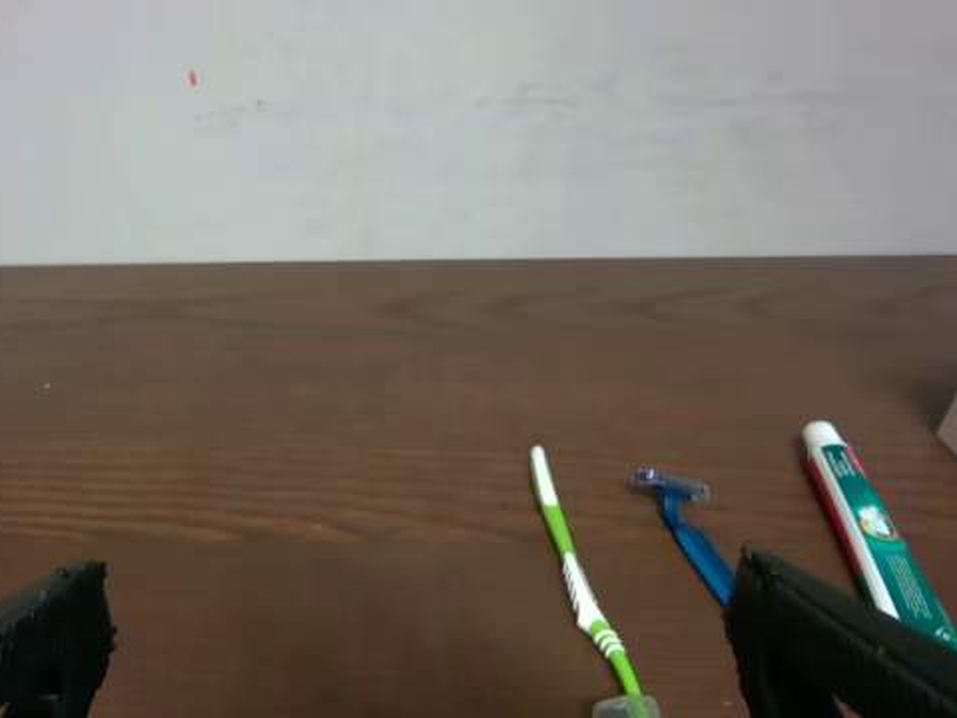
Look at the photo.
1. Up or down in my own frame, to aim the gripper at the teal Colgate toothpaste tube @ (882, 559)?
Down
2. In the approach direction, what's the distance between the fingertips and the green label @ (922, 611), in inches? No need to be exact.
5 inches
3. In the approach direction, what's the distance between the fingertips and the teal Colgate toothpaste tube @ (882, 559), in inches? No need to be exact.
6 inches
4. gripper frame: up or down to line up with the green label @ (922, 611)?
Down
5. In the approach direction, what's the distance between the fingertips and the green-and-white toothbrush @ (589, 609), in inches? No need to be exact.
5 inches
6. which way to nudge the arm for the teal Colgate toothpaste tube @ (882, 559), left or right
Right
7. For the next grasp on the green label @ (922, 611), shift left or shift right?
Right
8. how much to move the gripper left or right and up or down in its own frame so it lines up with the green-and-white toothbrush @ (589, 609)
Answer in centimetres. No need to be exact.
8 centimetres to the right, then 14 centimetres down
